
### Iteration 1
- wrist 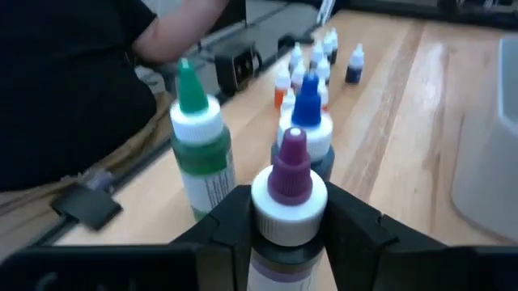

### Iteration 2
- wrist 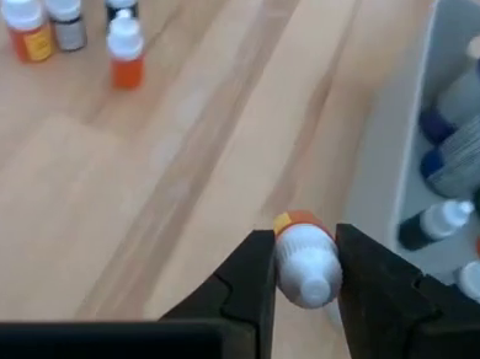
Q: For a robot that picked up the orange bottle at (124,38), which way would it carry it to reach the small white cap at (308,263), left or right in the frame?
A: right
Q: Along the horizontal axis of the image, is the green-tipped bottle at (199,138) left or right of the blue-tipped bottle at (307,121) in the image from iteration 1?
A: left
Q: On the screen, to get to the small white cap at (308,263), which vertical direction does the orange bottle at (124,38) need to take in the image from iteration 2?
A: down
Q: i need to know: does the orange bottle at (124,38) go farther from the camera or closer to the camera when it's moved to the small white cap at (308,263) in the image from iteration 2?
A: closer
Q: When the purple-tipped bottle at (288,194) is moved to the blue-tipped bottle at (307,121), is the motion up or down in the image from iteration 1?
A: up
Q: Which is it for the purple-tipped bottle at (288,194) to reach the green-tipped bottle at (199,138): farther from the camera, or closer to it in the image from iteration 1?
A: farther
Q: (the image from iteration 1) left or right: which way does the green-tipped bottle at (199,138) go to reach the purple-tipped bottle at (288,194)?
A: right
